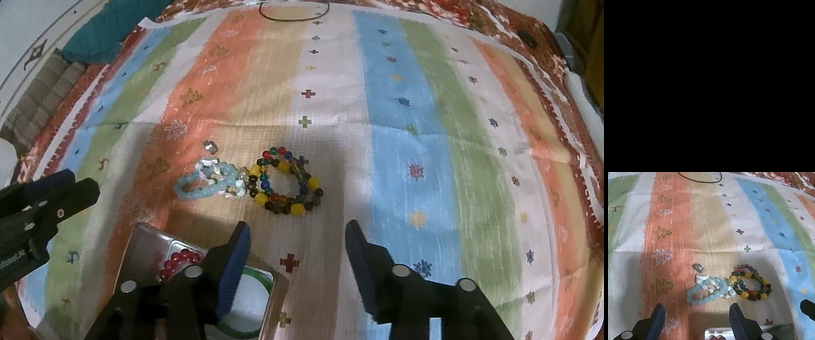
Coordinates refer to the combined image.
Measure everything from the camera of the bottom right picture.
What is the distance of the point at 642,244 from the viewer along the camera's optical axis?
0.293 metres

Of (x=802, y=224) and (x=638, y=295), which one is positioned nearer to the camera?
(x=638, y=295)

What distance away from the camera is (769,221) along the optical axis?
17.15 inches

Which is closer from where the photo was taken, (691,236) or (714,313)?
(714,313)

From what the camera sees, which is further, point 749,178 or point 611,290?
point 749,178

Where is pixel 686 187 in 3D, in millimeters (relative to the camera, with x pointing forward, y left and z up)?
(454, 77, 226)

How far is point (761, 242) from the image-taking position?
370 millimetres

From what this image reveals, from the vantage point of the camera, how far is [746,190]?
527 mm

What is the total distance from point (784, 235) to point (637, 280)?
403 mm

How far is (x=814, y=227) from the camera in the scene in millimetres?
513

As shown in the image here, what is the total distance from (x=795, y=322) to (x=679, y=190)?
47.5 centimetres

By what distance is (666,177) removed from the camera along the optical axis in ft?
1.556

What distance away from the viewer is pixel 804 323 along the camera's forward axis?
26.1cm

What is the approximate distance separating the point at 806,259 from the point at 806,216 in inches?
10.96

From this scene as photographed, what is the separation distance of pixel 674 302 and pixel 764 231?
0.301m

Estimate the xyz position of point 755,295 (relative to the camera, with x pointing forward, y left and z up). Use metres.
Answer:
(0.281, -0.088, -0.076)

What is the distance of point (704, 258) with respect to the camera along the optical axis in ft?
1.014
